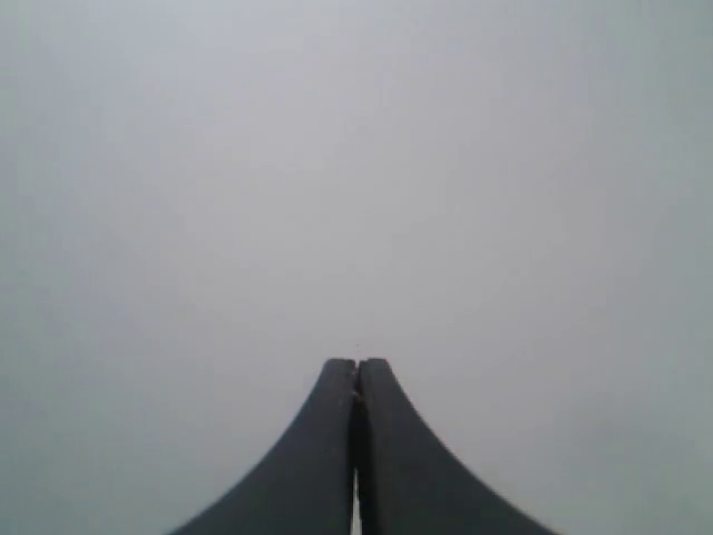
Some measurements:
the surface at [608, 171] camera depth: 55.0 cm
the surface at [238, 512] vs the surface at [217, 278] farther: the surface at [217, 278]
the surface at [599, 511] depth from viewpoint: 58.0 cm
the surface at [367, 261] z-depth: 52.3 cm
camera-to-surface at [666, 507] distance: 58.6 cm
range to the surface at [564, 47]: 52.8 cm
